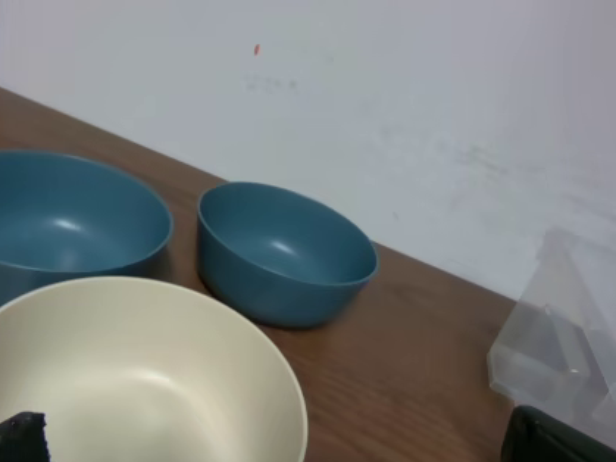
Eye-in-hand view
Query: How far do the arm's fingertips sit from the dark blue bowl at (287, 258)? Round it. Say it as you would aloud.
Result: Forty centimetres
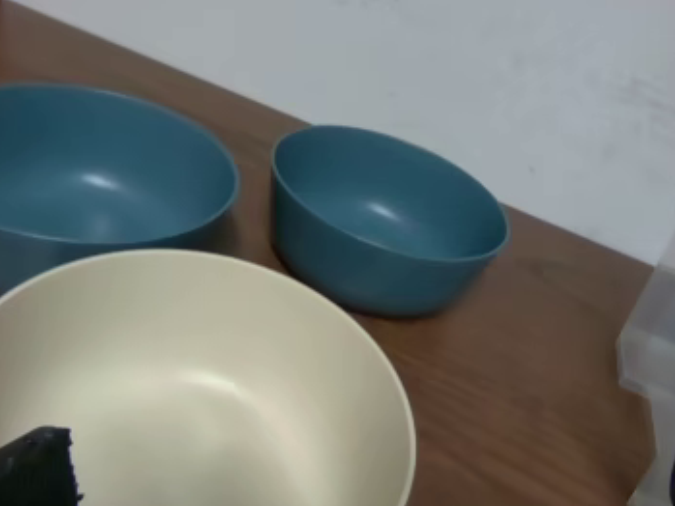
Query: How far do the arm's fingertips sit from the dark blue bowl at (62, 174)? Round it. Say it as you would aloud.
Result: Thirty-seven centimetres
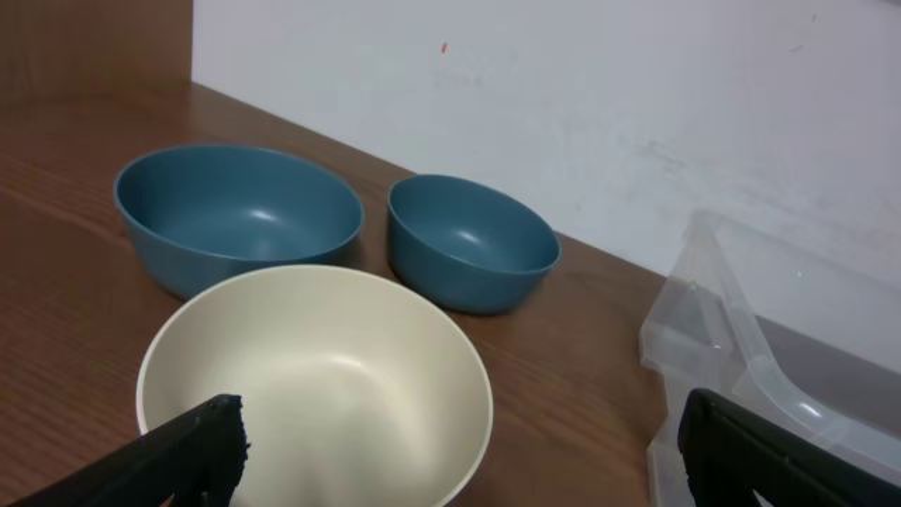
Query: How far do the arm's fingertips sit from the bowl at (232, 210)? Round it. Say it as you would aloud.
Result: Thirty-seven centimetres
